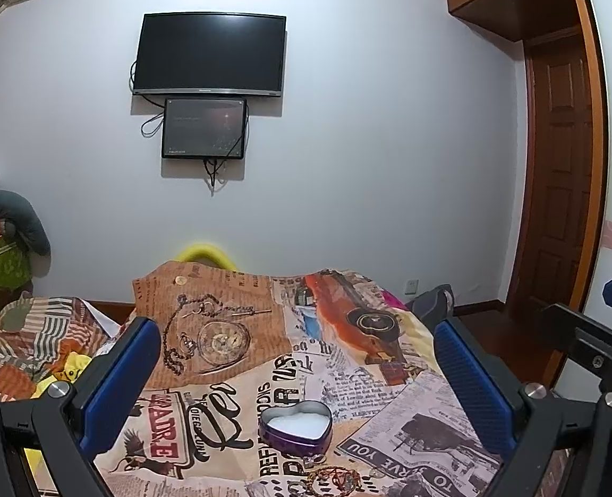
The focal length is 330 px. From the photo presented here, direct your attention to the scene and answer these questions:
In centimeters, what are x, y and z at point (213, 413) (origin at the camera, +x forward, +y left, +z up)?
(44.4, 13.9, -25.7)

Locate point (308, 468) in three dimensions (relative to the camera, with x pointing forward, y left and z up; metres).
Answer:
(0.337, -0.005, -0.273)

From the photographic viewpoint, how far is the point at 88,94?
4.076 feet

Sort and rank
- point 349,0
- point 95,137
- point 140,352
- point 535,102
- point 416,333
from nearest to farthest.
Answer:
point 140,352
point 416,333
point 95,137
point 349,0
point 535,102

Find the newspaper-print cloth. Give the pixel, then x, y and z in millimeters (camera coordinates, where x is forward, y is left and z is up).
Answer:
[201, 491], at (278, 114, -276)

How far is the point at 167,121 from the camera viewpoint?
1.324m

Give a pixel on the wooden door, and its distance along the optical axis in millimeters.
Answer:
[557, 183], 1597 millimeters

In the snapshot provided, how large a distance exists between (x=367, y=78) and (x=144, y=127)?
3.868ft

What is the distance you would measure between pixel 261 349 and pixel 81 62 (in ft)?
5.396

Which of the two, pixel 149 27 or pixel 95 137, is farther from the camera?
pixel 95 137

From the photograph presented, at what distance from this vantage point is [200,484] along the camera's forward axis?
11.48 inches

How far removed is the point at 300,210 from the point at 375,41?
40.99 inches

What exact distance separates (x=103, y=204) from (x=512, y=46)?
2.880 meters

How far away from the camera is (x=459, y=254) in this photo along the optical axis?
198.1 centimetres

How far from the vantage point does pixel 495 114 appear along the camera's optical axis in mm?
1801

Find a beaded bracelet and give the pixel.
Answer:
[334, 476]

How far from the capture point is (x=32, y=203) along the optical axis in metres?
1.280

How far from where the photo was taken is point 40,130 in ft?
3.953

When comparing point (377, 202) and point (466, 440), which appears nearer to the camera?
point (466, 440)

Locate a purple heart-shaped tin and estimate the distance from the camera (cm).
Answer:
[295, 431], 38.4 cm

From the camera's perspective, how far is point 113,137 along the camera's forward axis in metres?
1.337
